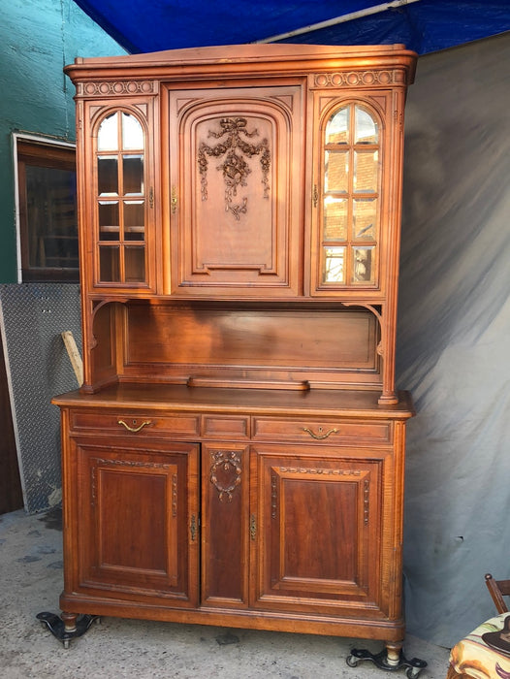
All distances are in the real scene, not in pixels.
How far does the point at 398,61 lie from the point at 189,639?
264 cm

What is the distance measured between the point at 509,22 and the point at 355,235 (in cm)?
119

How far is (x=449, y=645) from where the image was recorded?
2926mm

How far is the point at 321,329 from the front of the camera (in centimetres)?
313

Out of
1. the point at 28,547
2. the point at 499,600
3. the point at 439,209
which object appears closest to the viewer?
the point at 499,600

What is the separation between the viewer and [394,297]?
2639mm

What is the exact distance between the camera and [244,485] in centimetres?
268

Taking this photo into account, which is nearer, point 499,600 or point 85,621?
point 499,600

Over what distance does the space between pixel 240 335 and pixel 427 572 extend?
1.50 m

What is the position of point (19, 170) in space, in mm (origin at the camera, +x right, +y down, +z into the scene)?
(-1602, -1153, 4289)

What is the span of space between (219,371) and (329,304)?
0.65 meters

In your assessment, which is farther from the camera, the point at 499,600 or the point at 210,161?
the point at 210,161

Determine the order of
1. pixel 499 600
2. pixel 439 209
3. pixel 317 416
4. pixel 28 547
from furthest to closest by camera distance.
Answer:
pixel 28 547
pixel 439 209
pixel 317 416
pixel 499 600

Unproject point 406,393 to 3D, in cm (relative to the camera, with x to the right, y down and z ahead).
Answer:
(73, 26, 304)

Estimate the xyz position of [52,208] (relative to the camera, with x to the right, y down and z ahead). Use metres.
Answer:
(-1.46, -0.95, 4.54)

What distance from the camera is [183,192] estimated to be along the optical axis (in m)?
2.80

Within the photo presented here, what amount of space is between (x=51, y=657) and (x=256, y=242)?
2.01 meters

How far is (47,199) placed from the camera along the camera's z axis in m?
4.49

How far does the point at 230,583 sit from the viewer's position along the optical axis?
8.95 ft

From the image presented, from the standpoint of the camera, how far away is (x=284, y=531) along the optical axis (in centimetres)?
267

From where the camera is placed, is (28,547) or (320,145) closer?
(320,145)

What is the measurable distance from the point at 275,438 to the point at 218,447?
0.25m

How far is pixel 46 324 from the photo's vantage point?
4.36 metres
